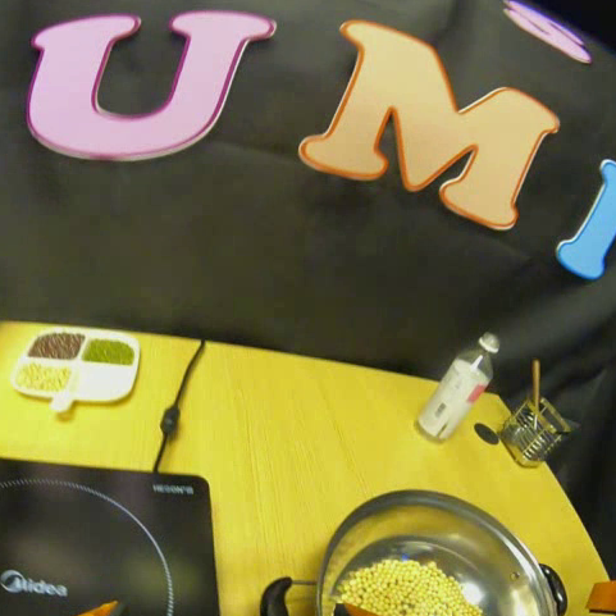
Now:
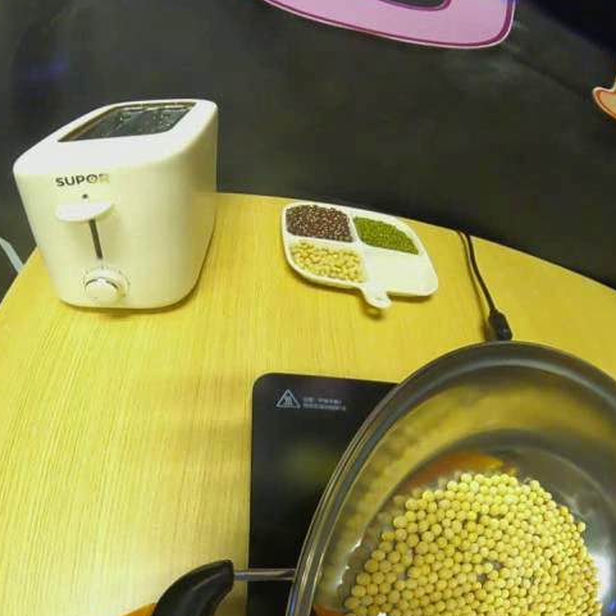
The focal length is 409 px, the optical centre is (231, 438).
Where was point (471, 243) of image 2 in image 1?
[204, 350]
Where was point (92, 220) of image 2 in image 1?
out of view
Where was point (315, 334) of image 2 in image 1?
[11, 432]
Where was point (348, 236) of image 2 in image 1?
[74, 355]
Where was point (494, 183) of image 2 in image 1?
[218, 289]
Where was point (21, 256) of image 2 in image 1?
out of view
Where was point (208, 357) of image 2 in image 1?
out of view
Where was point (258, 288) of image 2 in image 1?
out of view
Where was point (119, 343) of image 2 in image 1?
out of view
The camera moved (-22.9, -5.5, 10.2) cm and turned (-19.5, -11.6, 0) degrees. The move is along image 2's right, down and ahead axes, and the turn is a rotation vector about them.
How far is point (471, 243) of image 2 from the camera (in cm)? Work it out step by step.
In image 1: (204, 350)
Lens distortion: too large to triangulate
Depth by eye ≈ 39.3 cm
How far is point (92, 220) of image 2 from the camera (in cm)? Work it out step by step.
In image 1: out of view, so can't triangulate
Depth by eye ≈ 21.9 cm
